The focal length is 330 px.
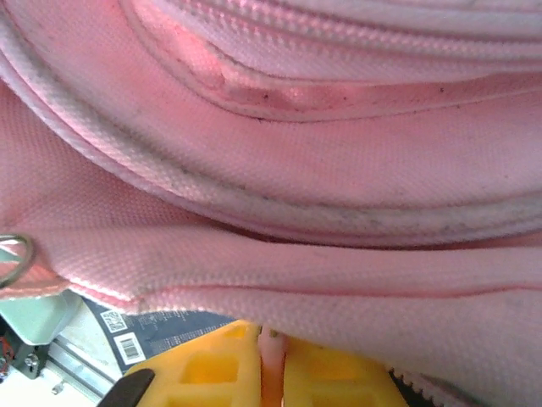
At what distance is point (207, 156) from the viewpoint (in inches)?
3.55

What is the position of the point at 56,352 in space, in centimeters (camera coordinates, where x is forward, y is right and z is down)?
(41.1, -26.8, 18.1)

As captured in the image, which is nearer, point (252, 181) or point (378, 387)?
point (378, 387)

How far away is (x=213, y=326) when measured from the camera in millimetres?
317

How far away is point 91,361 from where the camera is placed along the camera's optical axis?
1.281 ft

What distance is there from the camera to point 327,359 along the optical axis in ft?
0.223

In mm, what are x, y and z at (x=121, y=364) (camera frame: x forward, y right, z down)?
(363, -165, 173)

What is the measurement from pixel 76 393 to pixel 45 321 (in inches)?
4.96

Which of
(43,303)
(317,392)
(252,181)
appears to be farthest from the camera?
(43,303)

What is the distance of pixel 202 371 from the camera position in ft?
0.234

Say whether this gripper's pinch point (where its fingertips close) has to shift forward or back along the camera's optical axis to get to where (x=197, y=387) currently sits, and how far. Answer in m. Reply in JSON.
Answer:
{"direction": "back", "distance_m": 0.035}

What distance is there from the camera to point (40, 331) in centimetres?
35.1

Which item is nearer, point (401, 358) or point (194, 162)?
point (401, 358)

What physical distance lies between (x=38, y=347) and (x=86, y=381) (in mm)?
75

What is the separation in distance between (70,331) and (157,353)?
12.9 cm

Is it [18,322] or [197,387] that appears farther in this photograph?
[18,322]

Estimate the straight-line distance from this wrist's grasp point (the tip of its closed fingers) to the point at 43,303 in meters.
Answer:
0.349

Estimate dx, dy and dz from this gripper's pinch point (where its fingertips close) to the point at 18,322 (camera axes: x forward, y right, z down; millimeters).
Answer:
(260, -272, 89)

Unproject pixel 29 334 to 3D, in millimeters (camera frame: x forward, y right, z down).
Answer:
(353, -259, 136)

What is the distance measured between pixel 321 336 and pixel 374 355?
10mm

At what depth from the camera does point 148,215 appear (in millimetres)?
91

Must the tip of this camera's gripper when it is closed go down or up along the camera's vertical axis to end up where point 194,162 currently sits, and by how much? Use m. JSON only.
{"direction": "up", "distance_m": 0.047}

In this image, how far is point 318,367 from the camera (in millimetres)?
64

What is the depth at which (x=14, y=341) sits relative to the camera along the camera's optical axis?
0.419 m

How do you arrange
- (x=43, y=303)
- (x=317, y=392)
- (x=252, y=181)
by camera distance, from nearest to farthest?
(x=317, y=392) → (x=252, y=181) → (x=43, y=303)

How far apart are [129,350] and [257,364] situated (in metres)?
0.350
